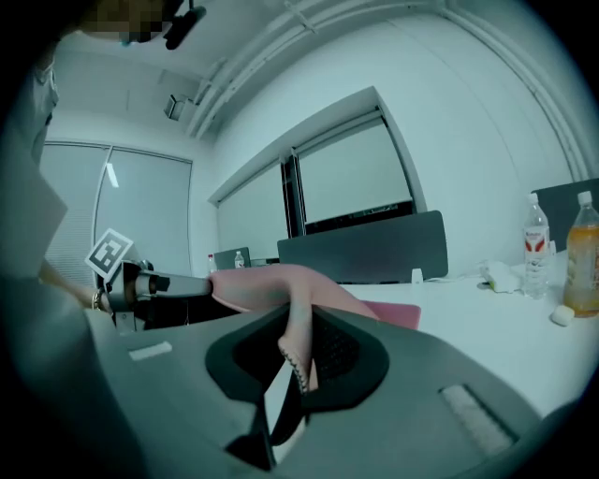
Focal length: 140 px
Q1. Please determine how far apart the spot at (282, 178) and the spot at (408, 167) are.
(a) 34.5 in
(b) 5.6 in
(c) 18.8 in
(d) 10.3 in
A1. (a)

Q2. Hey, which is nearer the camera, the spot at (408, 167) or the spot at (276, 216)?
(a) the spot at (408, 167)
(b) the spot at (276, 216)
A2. (a)

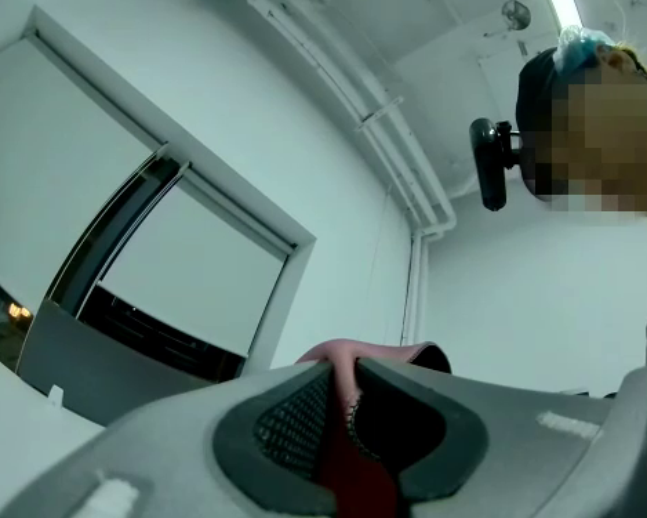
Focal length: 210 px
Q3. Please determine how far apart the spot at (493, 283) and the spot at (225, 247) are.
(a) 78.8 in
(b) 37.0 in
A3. (a)

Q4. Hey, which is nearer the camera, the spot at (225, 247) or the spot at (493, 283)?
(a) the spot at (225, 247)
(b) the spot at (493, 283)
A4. (a)

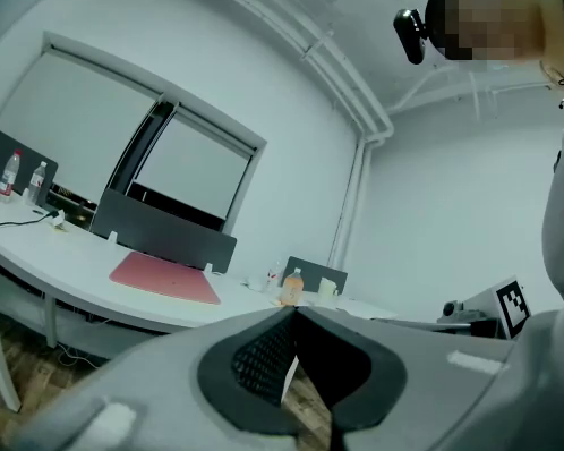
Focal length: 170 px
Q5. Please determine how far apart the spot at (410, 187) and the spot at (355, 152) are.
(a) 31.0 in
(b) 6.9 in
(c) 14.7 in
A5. (a)

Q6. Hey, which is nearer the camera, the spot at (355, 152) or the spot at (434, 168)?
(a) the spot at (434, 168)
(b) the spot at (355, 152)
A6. (a)

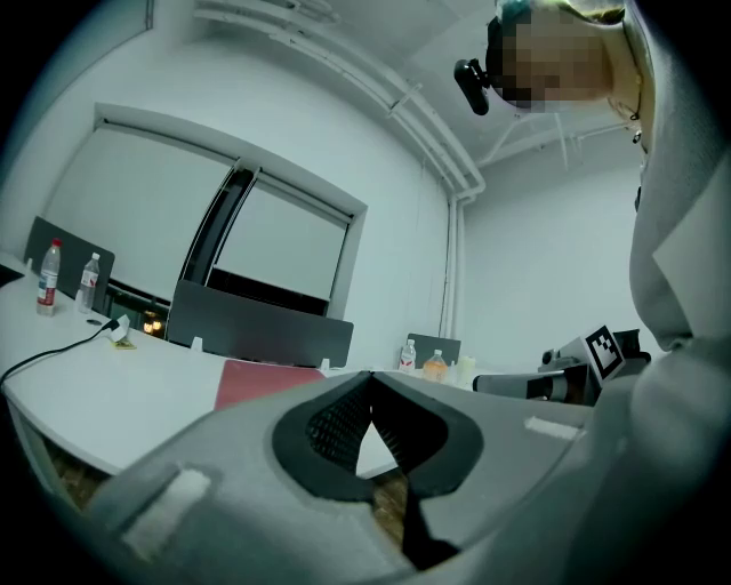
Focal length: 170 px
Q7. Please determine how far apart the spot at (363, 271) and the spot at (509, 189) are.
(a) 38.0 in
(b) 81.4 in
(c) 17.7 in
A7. (b)

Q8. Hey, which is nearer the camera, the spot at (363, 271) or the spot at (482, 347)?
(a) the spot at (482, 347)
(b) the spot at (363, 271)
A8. (b)

